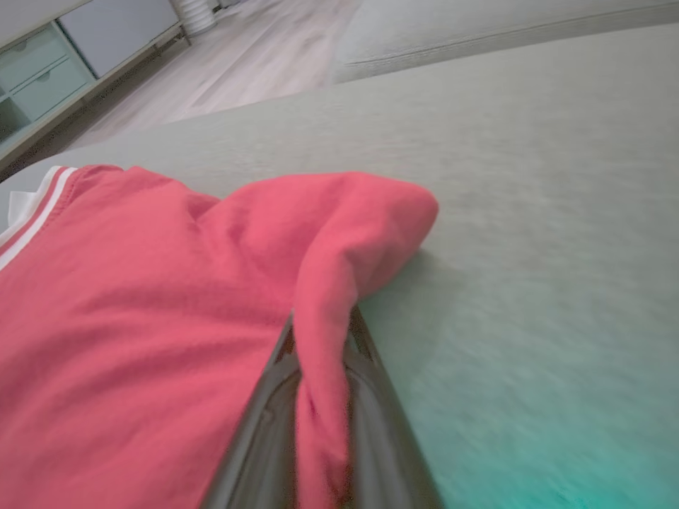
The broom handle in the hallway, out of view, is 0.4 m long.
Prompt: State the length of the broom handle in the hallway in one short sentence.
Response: The broom handle in the hallway is 0.4 m long.

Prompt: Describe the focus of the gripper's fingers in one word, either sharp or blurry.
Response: Blurry

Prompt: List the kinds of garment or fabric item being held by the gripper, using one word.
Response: Clothing

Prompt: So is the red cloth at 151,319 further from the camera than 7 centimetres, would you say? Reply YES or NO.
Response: YES

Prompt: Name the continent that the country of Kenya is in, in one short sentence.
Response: Kenya is in Africa.

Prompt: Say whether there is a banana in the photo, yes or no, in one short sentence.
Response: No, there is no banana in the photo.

